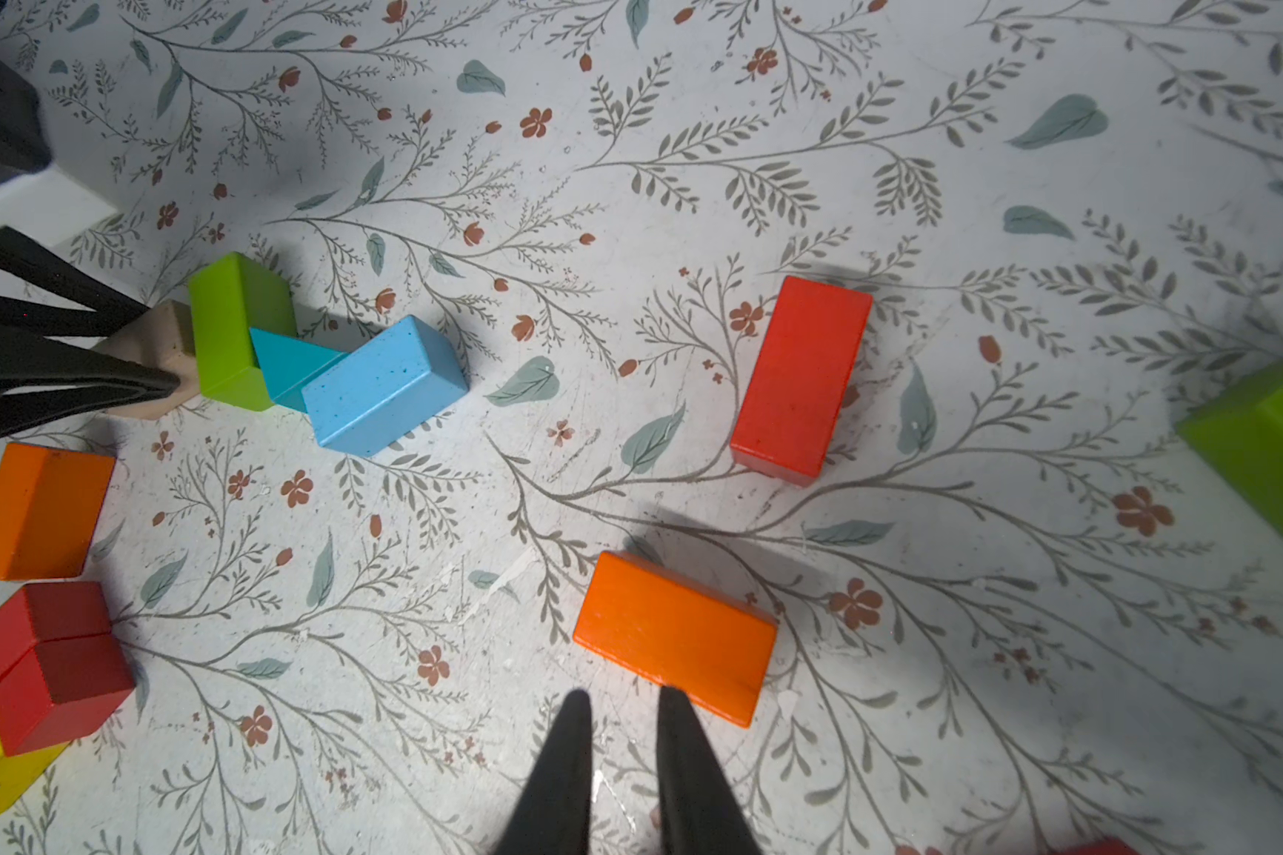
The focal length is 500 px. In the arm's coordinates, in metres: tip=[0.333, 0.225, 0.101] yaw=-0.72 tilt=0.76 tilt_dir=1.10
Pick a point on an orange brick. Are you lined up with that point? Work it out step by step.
Orange brick: pixel (672, 639)
Where the gripper would land if it went straight down: (677, 668)
Offset right in the picture ~ -0.002 m
Offset up in the picture ~ 0.008 m
Picture right, in the arm's axes = (cos(yaw), sin(yaw)) = (cos(-0.72), sin(-0.72)) = (0.752, -0.659)
Picture up, in the arm's axes = (-sin(yaw), cos(yaw)) = (0.659, 0.752)
Move = offset right * picture right + offset up * picture up = -0.002 * (0.752, -0.659) + 0.008 * (0.659, 0.752) = (0.004, 0.007) m
New position = tip + move = (0.333, 0.225) + (0.004, 0.007) = (0.337, 0.232) m
Length of the move = sqrt(0.004**2 + 0.007**2) = 0.008 m
Lined up (within 0.02 m)? 0.008 < 0.02, so yes
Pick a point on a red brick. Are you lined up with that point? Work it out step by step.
Red brick: pixel (798, 376)
Where the gripper would land if it went straight down: (677, 668)
Offset right in the picture ~ 0.042 m
Offset up in the picture ~ 0.084 m
Picture right, in the arm's axes = (cos(yaw), sin(yaw)) = (cos(-0.72), sin(-0.72)) = (0.752, -0.659)
Picture up, in the arm's axes = (-sin(yaw), cos(yaw)) = (0.659, 0.752)
Move = offset right * picture right + offset up * picture up = 0.042 * (0.752, -0.659) + 0.084 * (0.659, 0.752) = (0.087, 0.035) m
New position = tip + move = (0.333, 0.225) + (0.087, 0.035) = (0.420, 0.260) m
Length of the move = sqrt(0.087**2 + 0.035**2) = 0.094 m
Lined up (within 0.02 m)? 0.094 >= 0.02, so no
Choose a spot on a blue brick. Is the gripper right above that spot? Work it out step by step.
Blue brick: pixel (383, 386)
Where the gripper would land if it went straight down: (677, 668)
Offset right in the picture ~ -0.117 m
Offset up in the picture ~ 0.093 m
Picture right, in the arm's axes = (cos(yaw), sin(yaw)) = (cos(-0.72), sin(-0.72)) = (0.752, -0.659)
Picture up, in the arm's axes = (-sin(yaw), cos(yaw)) = (0.659, 0.752)
Move = offset right * picture right + offset up * picture up = -0.117 * (0.752, -0.659) + 0.093 * (0.659, 0.752) = (-0.027, 0.147) m
New position = tip + move = (0.333, 0.225) + (-0.027, 0.147) = (0.306, 0.372) m
Length of the move = sqrt((-0.027)**2 + 0.147**2) = 0.149 m
Lined up (within 0.02 m)? 0.149 >= 0.02, so no
